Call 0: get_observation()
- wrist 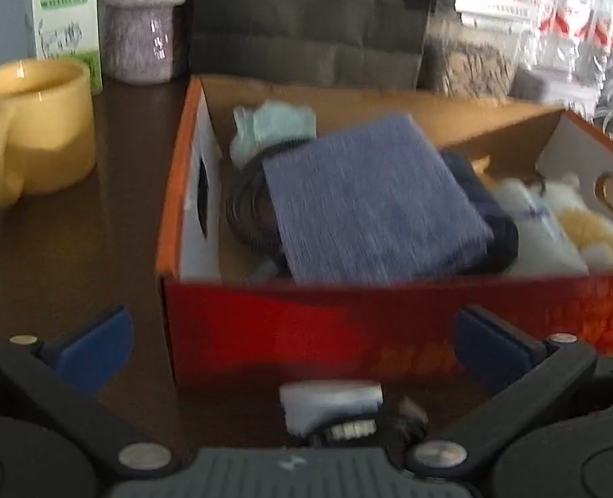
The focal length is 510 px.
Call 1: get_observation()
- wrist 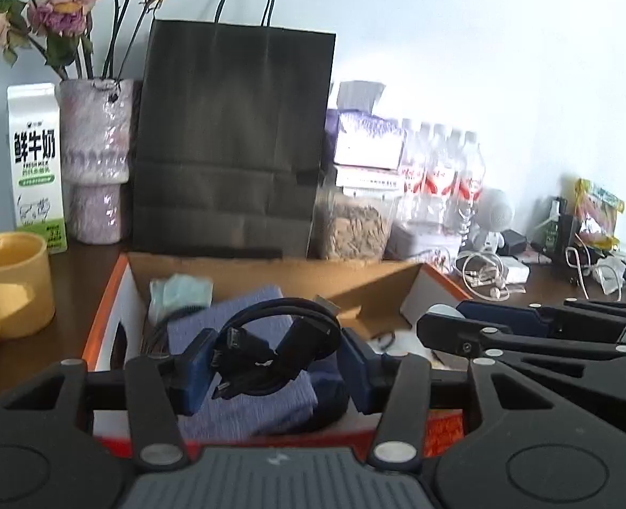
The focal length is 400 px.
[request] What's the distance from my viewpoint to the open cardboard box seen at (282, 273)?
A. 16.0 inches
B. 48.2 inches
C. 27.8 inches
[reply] A
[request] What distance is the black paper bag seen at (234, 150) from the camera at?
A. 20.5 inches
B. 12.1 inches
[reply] A
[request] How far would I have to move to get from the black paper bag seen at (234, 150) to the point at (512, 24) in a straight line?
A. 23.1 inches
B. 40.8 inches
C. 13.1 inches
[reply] A
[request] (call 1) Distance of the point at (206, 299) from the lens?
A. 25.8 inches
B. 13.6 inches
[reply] B
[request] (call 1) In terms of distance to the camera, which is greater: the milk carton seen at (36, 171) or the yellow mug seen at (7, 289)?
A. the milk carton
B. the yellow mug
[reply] A
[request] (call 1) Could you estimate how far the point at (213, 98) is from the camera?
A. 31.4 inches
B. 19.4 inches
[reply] B
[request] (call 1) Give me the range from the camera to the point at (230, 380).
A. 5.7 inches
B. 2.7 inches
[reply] A
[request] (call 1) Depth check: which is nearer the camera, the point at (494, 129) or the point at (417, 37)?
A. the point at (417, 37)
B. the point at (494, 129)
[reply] A
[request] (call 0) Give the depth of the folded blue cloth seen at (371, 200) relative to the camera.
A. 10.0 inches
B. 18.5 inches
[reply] A
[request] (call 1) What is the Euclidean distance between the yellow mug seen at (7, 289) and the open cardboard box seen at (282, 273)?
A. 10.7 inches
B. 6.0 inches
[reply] A
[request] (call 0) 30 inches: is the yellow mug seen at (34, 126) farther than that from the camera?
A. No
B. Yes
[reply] A
